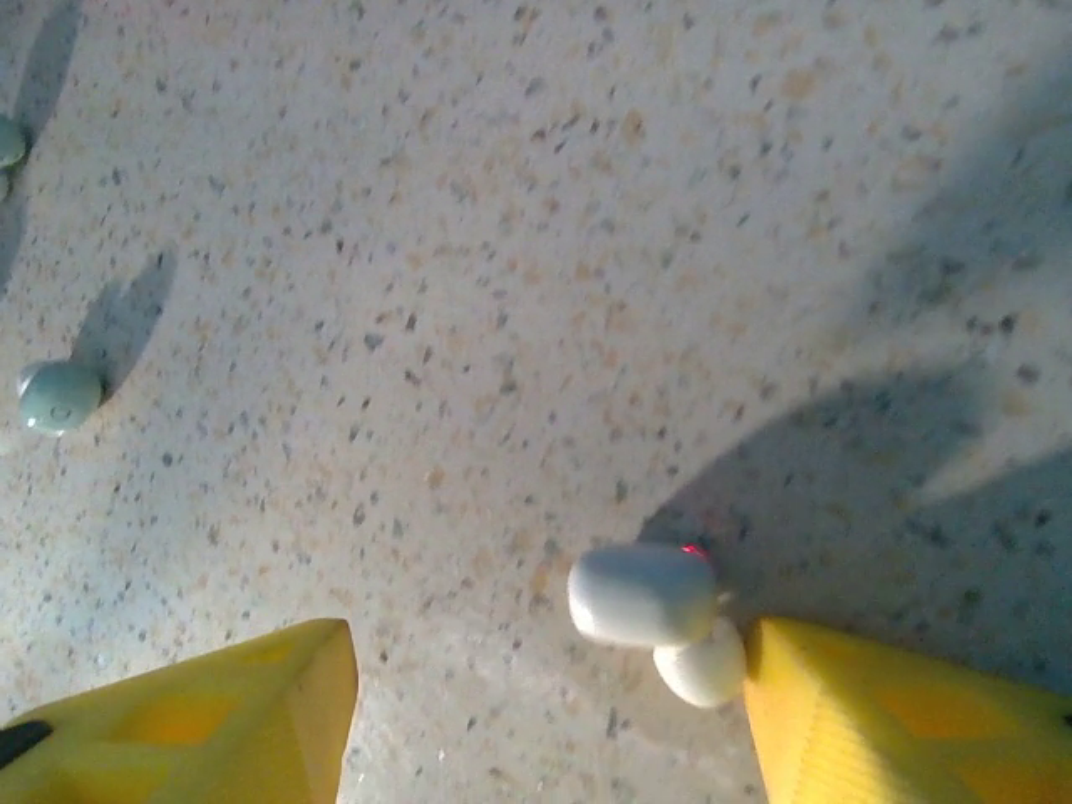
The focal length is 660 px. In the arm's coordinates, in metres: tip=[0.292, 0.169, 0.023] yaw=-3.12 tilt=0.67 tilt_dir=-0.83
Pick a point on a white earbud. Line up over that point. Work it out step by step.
White earbud: pixel (645, 595)
Spot straight below the gripper: (589, 624)
Error right in the image: about 0.014 m
Error up in the image: about 0.010 m
Image right, in the arm's axes = (cos(yaw), sin(yaw)) = (cos(-3.12), sin(-3.12)) = (-1.000, -0.022)
Image up, in the arm's axes = (-sin(yaw), cos(yaw)) = (0.022, -1.000)
Move = error right * image right + error up * image up = 0.014 * (-1.000, -0.022) + 0.010 * (0.022, -1.000) = (-0.014, -0.010) m
New position = tip + move = (0.292, 0.169) + (-0.014, -0.010) = (0.278, 0.159) m
Distance to move = sqrt((-0.014)^2 + (-0.010)^2) = 0.017 m
Lined up before moving (within 0.02 m)? 0.017 < 0.02, so yes
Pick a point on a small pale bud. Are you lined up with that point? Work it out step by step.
Small pale bud: pixel (59, 396)
Spot straight below the gripper: (589, 624)
Error right in the image: about -0.138 m
Error up in the image: about 0.041 m
Image right, in the arm's axes = (cos(yaw), sin(yaw)) = (cos(-3.12), sin(-3.12)) = (-1.000, -0.022)
Image up, in the arm's axes = (-sin(yaw), cos(yaw)) = (0.022, -1.000)
Move = error right * image right + error up * image up = -0.138 * (-1.000, -0.022) + 0.041 * (0.022, -1.000) = (0.139, -0.038) m
New position = tip + move = (0.292, 0.169) + (0.139, -0.038) = (0.431, 0.131) m
Distance to move = sqrt(0.139^2 + (-0.038)^2) = 0.144 m
Lined up (within 0.02 m)? 0.144 >= 0.02, so no
